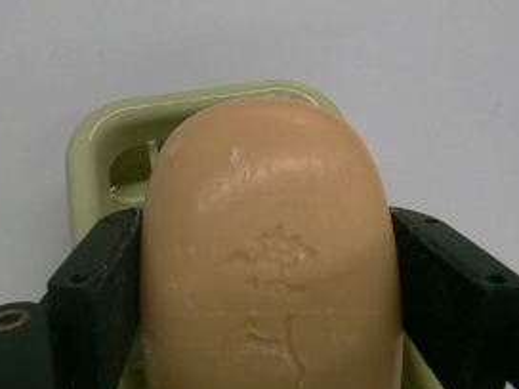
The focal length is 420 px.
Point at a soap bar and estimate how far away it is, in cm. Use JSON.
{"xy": [269, 298], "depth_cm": 7.4}
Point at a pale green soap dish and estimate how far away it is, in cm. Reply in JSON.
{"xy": [121, 134], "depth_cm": 12.4}
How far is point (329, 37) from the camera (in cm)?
18.3
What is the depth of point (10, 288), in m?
0.130
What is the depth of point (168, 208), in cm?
8.2
